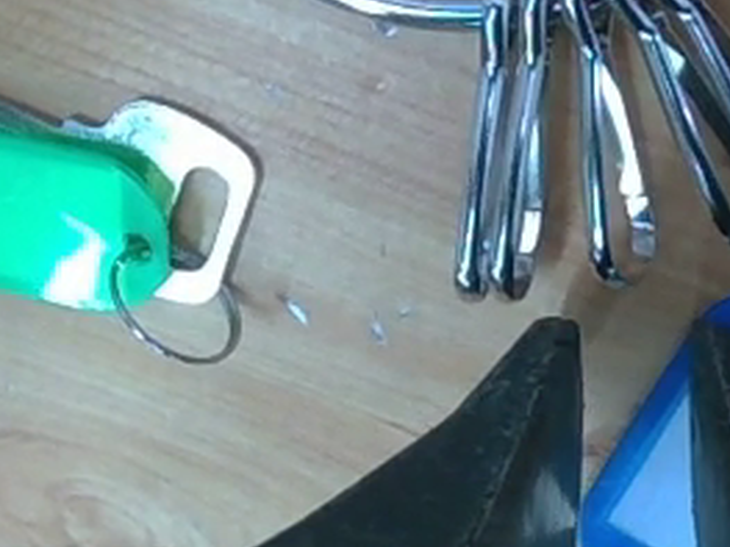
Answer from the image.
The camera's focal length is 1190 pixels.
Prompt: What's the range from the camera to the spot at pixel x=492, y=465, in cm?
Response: Around 9.8 cm.

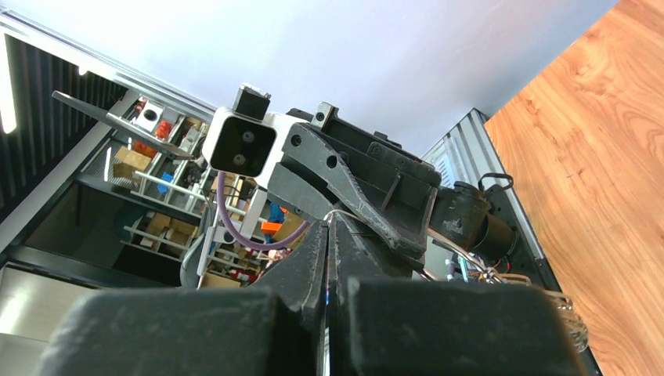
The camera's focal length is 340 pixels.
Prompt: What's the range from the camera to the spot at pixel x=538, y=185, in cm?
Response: Around 48.4 cm.

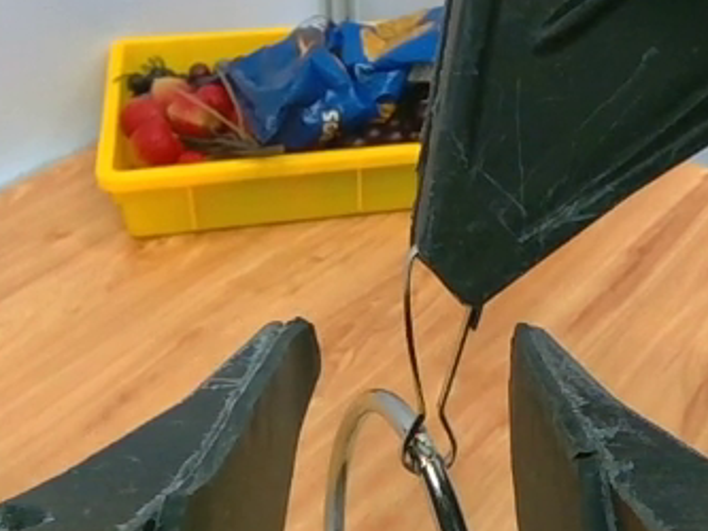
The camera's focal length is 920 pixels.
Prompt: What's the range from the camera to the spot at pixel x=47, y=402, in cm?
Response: Around 56.3 cm.

